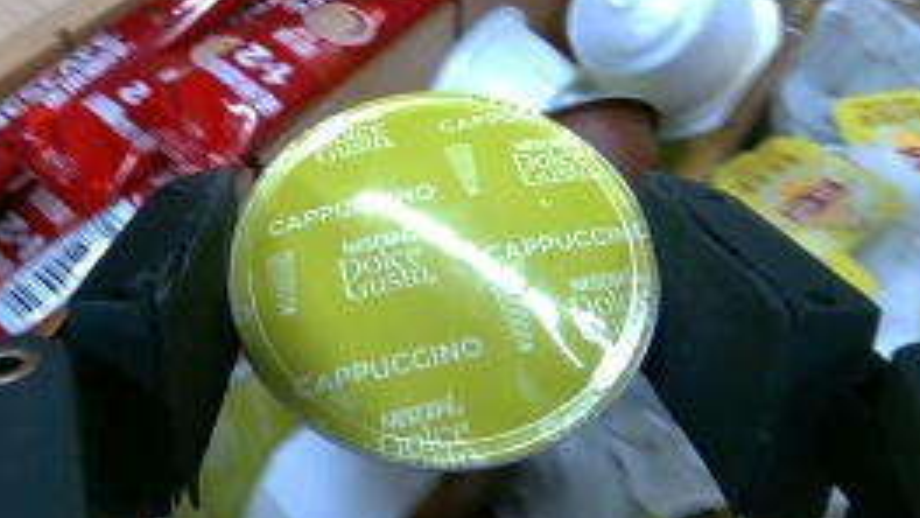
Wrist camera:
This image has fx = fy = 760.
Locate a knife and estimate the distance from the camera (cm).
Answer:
not in view
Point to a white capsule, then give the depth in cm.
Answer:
x=666, y=8, 18.1 cm
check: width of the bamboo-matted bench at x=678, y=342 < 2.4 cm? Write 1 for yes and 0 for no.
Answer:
not in this picture
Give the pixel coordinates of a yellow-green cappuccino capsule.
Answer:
x=442, y=271
